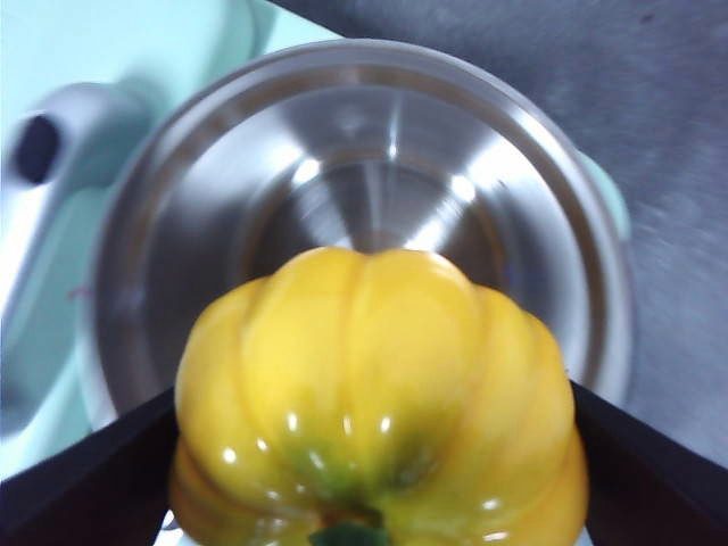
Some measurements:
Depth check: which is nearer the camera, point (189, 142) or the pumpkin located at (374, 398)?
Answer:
The pumpkin located at (374, 398)
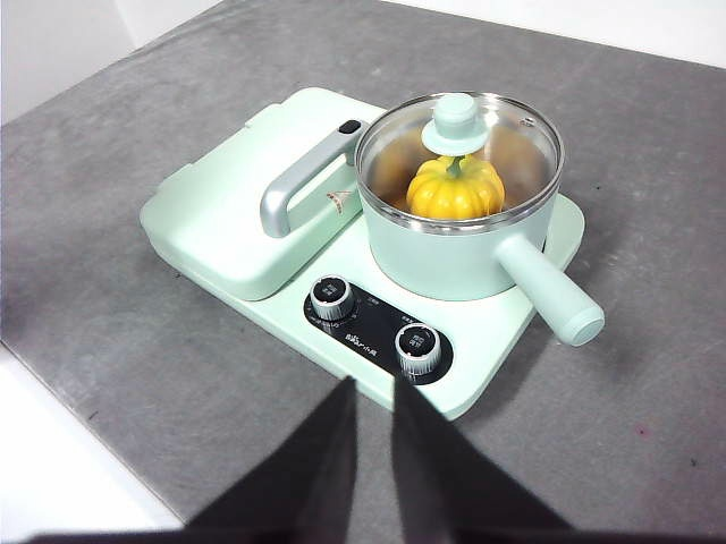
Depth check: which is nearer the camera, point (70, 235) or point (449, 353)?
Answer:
Point (449, 353)
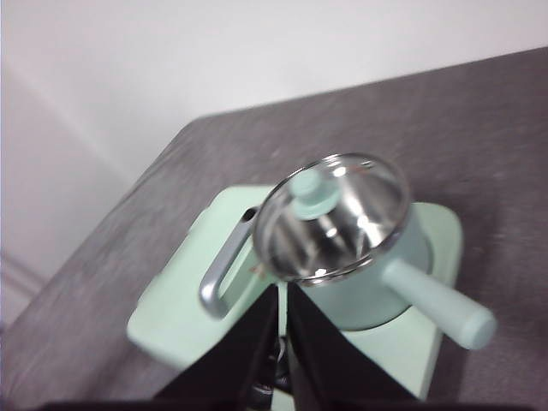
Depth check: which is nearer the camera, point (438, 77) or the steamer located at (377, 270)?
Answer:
The steamer located at (377, 270)
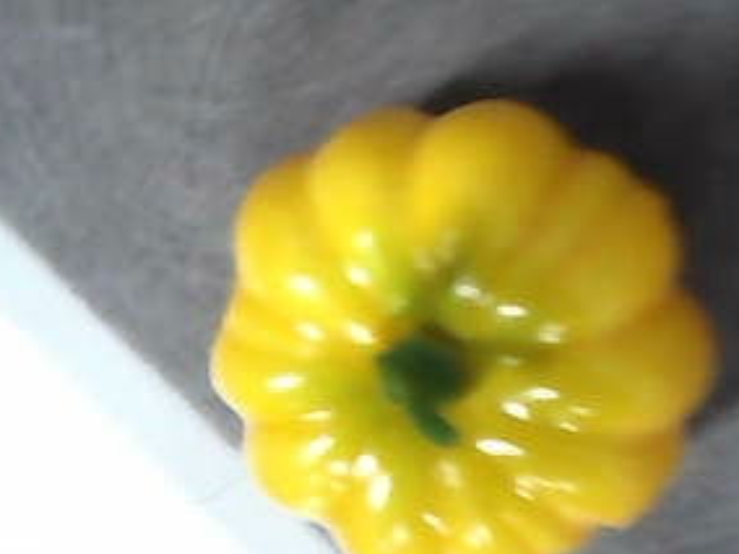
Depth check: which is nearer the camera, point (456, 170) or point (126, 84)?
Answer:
Point (456, 170)
